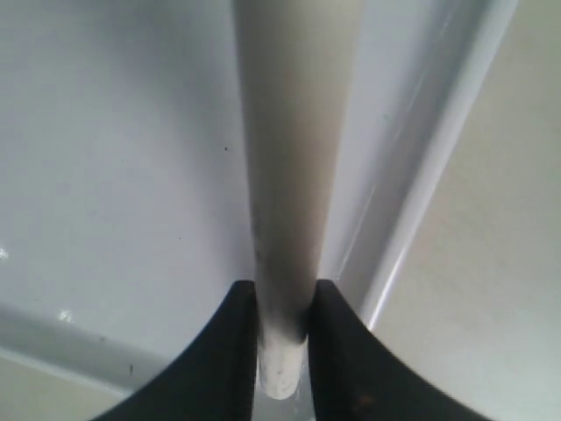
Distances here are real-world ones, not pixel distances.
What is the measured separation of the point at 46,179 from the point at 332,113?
0.111m

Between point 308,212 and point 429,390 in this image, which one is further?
point 308,212

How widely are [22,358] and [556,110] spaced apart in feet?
0.738

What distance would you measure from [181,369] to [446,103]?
10.7cm

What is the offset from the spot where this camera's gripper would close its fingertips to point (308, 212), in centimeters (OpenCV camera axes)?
(0.8, -2.7, 2.8)

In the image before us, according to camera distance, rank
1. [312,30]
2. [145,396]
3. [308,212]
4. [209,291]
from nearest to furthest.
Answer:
[145,396], [312,30], [308,212], [209,291]

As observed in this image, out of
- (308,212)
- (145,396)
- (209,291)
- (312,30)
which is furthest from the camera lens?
(209,291)

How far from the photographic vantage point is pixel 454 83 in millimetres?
131

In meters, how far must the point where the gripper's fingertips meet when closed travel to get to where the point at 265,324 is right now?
0.008

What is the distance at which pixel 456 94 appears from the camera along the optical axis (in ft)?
0.434

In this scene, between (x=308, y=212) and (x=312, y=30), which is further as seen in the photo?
(x=308, y=212)

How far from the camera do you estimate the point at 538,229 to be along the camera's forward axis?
0.144 metres

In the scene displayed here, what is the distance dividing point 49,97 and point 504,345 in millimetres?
186

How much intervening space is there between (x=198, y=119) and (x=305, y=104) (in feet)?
0.124

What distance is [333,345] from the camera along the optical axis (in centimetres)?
8.3

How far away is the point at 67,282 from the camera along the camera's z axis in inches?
7.10

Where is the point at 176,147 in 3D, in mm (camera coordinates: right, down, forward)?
(-36, -16, 152)

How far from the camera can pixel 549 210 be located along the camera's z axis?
0.141 meters

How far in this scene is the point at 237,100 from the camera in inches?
5.61

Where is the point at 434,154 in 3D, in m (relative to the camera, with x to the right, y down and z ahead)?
(0.050, -0.012, 0.140)

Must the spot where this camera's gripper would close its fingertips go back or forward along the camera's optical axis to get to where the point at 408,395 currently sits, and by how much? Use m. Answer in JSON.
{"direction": "back", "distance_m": 0.053}

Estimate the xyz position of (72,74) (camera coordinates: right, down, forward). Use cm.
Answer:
(-7.1, -4.1, 14.9)

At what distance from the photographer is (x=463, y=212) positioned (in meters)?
0.146

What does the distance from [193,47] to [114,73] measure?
1.16 inches

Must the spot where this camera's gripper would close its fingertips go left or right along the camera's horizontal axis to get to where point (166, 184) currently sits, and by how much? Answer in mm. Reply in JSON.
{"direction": "left", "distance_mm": 42}

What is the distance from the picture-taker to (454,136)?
13.7 cm
